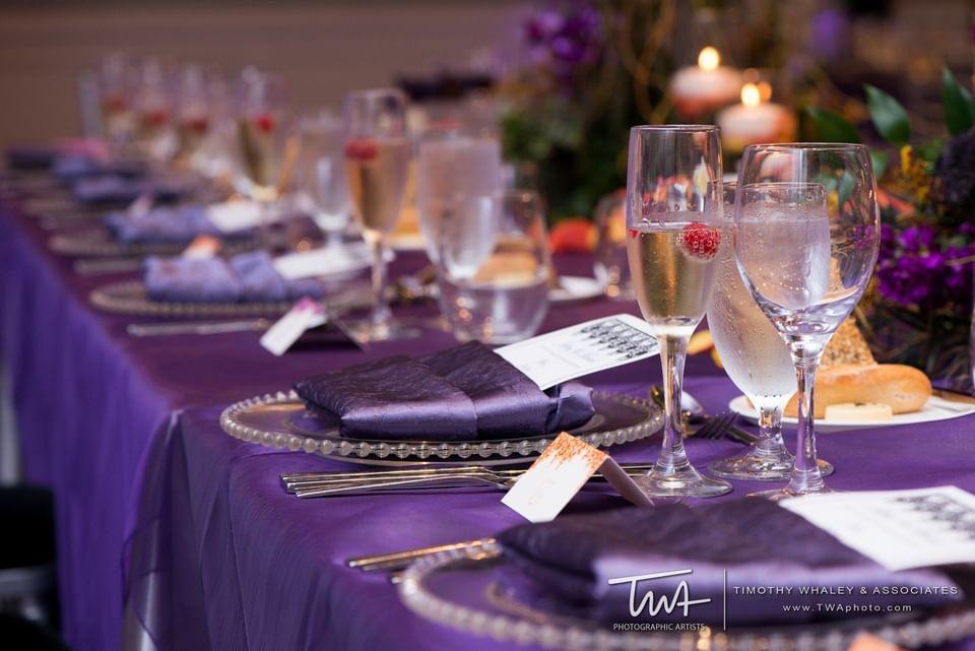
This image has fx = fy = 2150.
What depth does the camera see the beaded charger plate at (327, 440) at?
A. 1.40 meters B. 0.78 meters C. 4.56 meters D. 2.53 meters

A

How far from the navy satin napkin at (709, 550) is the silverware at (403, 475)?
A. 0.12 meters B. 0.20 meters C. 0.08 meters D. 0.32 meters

D

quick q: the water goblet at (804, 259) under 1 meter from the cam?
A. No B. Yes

A

